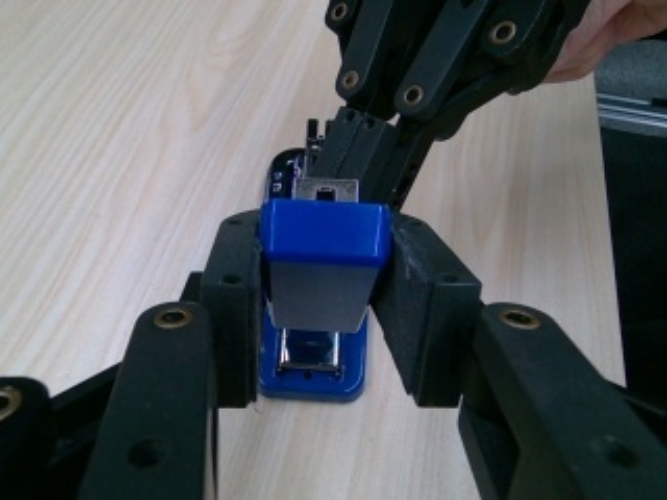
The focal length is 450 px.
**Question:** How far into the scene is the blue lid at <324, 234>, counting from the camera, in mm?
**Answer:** About 87 mm.

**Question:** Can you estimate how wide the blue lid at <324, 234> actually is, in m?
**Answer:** Roughly 0.011 m.

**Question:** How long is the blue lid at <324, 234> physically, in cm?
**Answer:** It comes to about 2.5 cm.

